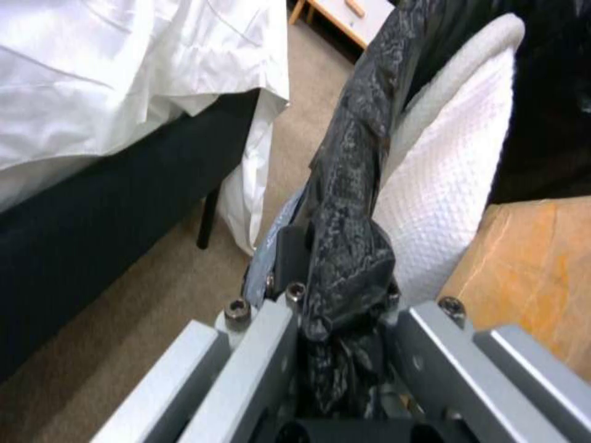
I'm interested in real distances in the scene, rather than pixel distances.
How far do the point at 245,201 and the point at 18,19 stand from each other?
47.0cm

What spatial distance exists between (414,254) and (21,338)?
368 millimetres

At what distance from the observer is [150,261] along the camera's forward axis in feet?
2.07

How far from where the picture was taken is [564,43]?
0.14 meters

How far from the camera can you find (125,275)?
0.59 m

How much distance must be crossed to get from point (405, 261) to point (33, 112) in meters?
0.23

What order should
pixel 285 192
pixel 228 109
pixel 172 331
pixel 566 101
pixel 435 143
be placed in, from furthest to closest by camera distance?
pixel 285 192 > pixel 172 331 > pixel 228 109 > pixel 566 101 > pixel 435 143

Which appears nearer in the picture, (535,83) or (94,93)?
(535,83)

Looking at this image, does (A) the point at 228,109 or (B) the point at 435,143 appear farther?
(A) the point at 228,109

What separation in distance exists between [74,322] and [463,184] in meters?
0.62

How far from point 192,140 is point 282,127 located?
2.376 ft

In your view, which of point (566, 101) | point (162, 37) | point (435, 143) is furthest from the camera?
point (162, 37)

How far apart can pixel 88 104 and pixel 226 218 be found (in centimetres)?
49.8

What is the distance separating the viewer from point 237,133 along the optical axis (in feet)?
1.72

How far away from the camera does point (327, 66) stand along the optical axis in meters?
1.60

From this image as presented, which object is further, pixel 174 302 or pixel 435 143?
pixel 174 302

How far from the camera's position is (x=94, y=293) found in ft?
1.20

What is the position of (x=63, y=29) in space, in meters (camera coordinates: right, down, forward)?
(-0.150, -0.092, 0.192)

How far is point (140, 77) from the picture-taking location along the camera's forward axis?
245 mm

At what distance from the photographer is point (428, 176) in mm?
124

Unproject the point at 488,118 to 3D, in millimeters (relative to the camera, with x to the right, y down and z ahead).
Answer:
(77, -30, 119)

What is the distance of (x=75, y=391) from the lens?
466mm

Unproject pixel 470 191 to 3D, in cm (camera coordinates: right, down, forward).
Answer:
(7.2, -0.9, 12.4)
